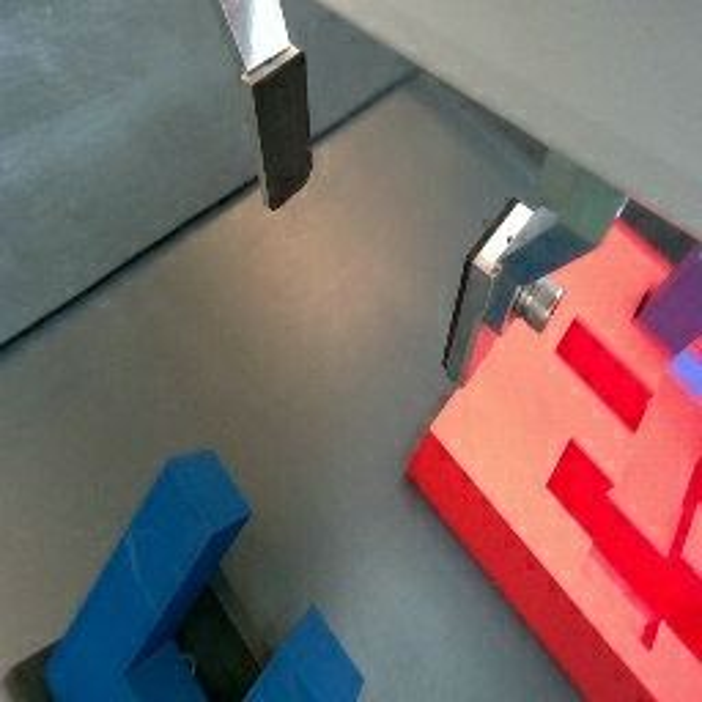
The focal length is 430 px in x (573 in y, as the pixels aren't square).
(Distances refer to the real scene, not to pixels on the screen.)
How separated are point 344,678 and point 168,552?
0.254 ft

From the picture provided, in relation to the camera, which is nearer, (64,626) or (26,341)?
(64,626)

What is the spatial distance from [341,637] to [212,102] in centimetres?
30.5

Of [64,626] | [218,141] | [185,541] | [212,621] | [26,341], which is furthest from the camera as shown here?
[218,141]

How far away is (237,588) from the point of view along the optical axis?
9.49 inches

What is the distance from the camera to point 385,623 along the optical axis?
9.69 inches

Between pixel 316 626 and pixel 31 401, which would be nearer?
pixel 316 626

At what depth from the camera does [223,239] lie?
0.339 metres

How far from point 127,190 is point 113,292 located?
2.20 inches

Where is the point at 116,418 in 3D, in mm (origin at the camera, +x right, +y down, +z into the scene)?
(-143, 32, 268)

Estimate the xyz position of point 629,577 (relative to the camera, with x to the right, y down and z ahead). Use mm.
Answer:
(180, 107, 267)

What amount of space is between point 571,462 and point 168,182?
316mm

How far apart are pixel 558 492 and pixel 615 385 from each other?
7.2 centimetres

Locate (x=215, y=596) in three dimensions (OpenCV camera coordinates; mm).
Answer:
(-59, 84, 195)

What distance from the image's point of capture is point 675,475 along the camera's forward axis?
26.8 centimetres

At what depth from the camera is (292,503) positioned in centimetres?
26.6

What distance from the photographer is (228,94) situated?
1.135ft

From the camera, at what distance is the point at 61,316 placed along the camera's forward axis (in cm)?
28.9

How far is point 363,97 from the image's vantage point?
0.431 metres

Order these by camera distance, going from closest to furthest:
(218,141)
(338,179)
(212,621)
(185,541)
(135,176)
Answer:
(185,541)
(212,621)
(135,176)
(218,141)
(338,179)

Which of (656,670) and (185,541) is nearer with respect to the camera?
(185,541)

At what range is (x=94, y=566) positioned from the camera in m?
0.234
